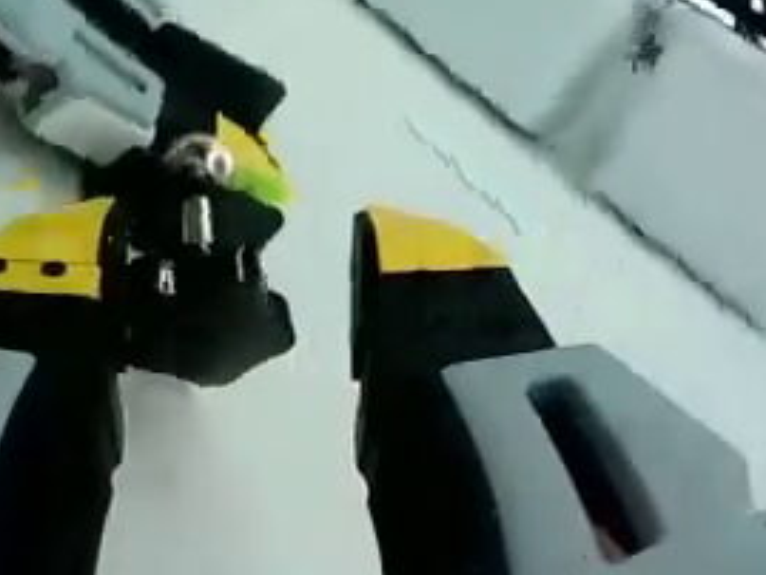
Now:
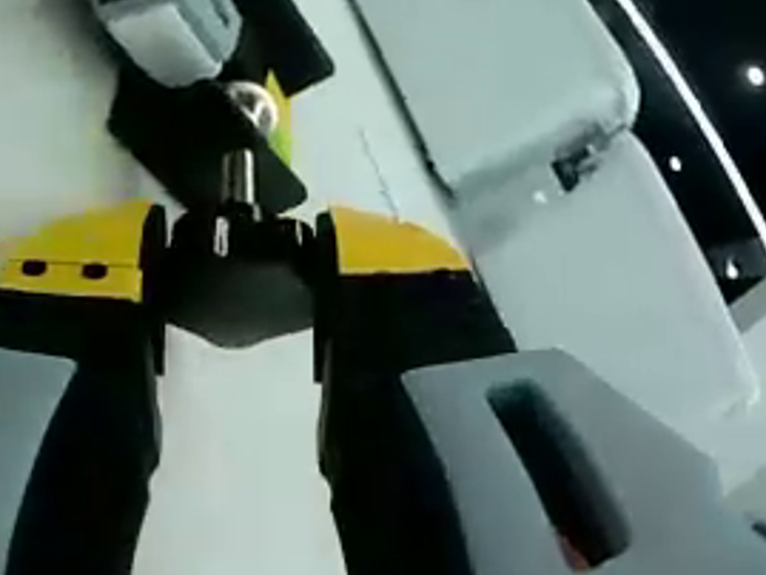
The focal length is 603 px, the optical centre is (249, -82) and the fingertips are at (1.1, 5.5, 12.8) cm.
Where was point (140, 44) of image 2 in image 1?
[68, 137]
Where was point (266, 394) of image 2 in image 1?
[292, 403]
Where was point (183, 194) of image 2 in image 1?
[150, 236]
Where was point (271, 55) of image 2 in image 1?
[213, 100]
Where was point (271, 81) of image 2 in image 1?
[224, 123]
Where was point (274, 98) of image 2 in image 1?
[228, 139]
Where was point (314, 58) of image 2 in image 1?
[259, 88]
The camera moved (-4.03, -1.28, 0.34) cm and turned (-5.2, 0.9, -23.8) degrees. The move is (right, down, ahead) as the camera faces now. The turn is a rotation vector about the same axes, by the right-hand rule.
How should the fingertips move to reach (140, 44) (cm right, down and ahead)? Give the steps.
In image 1: (68, 137)
Lens distortion: too large to triangulate
Estimated depth ≈ 15.6 cm
Right of the camera = (x - centre x) · depth / focal length = (140 - 249) · 15.6 / 603 = -2.8 cm
Down from the camera = (y - centre y) · depth / focal length = (44 - (-82)) · 15.6 / 603 = 3.3 cm
From the fingertips = (right, down, depth) - fingertips = (-2.8, 3.3, 15.6) - (1.1, 5.5, 12.8) = (-3.9, -2.2, 2.8) cm
Would the fingertips close on that exact spot? no
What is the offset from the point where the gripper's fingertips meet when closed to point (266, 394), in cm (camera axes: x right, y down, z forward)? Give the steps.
In image 1: (292, 403)
Lens distortion: too large to triangulate
Estimated depth ≈ 13.4 cm
Right of the camera ≈ 0.5 cm
Down from the camera ≈ 13.8 cm
From the fingertips = (right, down, depth) - fingertips = (0.5, 13.8, 13.4) - (1.1, 5.5, 12.8) = (-0.6, 8.3, 0.6) cm
Would the fingertips close on that exact spot? no
